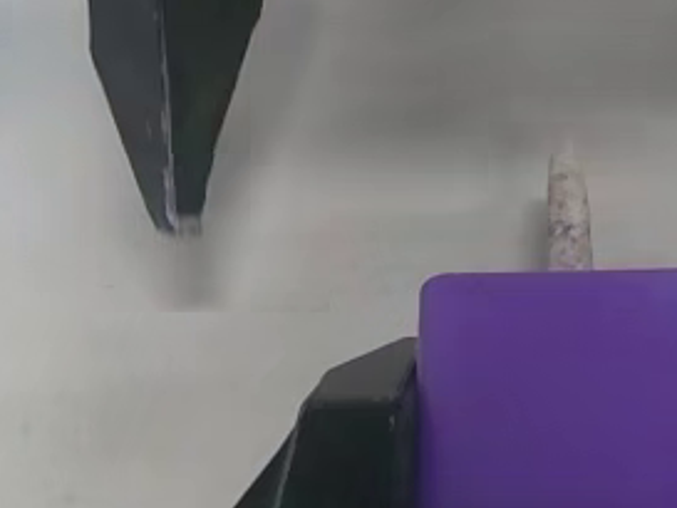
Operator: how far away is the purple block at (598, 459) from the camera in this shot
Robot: Depth: 7.3 cm.
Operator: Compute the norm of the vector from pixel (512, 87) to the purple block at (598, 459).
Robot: They're about 7.0 cm apart.
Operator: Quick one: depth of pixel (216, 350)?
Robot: Maybe 11.4 cm.
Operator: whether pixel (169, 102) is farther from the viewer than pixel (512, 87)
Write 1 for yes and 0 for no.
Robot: 0
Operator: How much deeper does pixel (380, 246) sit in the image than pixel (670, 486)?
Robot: Approximately 4.8 cm.
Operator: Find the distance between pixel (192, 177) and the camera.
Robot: Its depth is about 10.4 cm.
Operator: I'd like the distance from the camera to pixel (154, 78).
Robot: Somewhere near 9.8 cm.
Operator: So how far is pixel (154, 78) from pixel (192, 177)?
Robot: Estimated: 1.1 cm.
